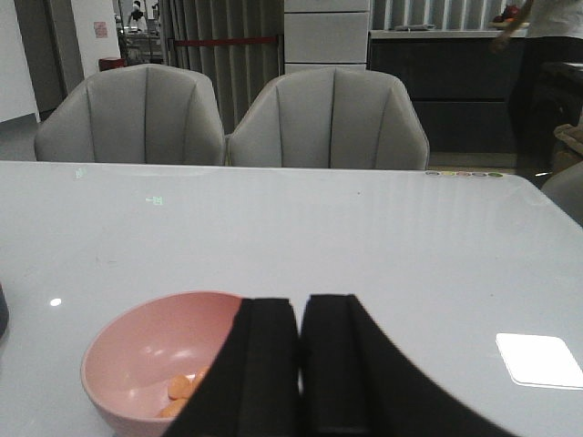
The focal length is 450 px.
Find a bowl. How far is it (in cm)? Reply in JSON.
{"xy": [173, 336], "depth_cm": 37.6}
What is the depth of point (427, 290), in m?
0.485
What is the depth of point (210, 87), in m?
1.181
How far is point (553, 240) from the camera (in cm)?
59.4
